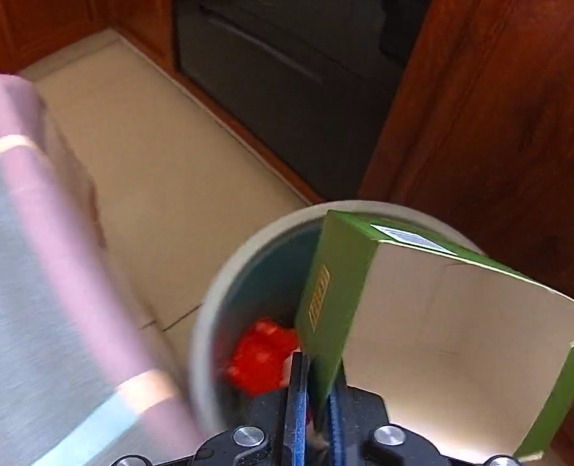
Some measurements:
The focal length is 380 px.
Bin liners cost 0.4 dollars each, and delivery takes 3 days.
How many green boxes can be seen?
There is one green box in view.
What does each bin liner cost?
Each bin liner costs 0.4 dollars.
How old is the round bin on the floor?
Can't tell from the photo.
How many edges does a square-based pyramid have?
A square-based pyramid has eight edges.
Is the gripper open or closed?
The gripper is closed on the edge of what it is holding.
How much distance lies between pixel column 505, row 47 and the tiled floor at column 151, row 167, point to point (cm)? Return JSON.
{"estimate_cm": 75.3}
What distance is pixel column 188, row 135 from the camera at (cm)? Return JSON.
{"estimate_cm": 89.1}
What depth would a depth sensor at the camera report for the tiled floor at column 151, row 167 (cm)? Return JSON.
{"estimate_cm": 83.0}
